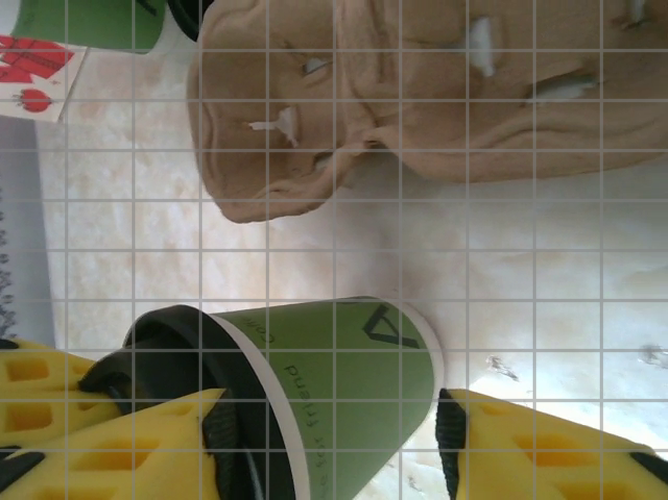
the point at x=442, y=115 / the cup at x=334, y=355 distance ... 9 centimeters
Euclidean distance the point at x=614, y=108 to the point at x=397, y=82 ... 7 centimeters
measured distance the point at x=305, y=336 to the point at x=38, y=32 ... 25 centimeters
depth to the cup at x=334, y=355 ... 13 centimeters
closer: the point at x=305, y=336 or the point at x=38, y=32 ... the point at x=305, y=336
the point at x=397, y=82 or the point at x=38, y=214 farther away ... the point at x=38, y=214
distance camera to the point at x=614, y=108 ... 10 centimeters
